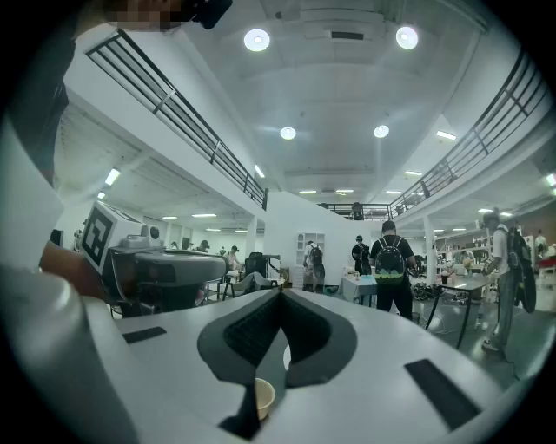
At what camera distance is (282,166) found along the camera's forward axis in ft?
24.755

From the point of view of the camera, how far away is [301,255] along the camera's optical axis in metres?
4.924

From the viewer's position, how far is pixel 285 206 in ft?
18.487

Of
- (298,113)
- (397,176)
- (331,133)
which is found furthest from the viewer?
(397,176)

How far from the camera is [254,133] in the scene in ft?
17.010

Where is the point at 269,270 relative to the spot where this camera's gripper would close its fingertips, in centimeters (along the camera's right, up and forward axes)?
(-28.3, -146.6, 380.3)

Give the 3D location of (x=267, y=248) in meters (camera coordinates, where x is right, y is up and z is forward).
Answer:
(-0.497, -1.133, 5.363)

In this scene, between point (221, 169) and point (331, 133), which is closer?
point (221, 169)

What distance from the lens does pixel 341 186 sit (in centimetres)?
894.6

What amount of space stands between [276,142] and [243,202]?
3.837 meters

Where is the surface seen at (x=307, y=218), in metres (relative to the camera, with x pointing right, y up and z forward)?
(1.154, 0.136, 5.299)

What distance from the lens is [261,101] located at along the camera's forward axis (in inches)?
149.36

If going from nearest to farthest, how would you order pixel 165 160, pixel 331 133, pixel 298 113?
pixel 165 160
pixel 298 113
pixel 331 133

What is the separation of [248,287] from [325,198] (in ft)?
31.525

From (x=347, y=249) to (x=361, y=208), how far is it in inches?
128.51

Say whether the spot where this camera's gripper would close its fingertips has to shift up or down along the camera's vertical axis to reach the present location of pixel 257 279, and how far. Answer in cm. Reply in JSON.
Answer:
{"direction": "down", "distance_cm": 107.1}

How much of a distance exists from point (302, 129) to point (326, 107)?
4.628 ft

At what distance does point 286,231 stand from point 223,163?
3398mm

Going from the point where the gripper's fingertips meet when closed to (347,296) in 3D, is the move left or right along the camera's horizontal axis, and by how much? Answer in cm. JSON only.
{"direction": "right", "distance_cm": 123.2}

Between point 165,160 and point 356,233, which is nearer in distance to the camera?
point 165,160

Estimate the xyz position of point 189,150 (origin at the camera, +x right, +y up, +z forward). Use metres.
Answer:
(-1.742, 1.390, 2.075)

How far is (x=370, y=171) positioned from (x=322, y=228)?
5.554 meters

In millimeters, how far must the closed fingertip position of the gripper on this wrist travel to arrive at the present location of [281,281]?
3595

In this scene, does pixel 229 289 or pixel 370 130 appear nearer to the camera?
pixel 229 289

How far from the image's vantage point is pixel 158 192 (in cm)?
335.7

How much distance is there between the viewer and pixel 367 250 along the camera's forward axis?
3.771m

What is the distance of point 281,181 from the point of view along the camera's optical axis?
862.0 cm
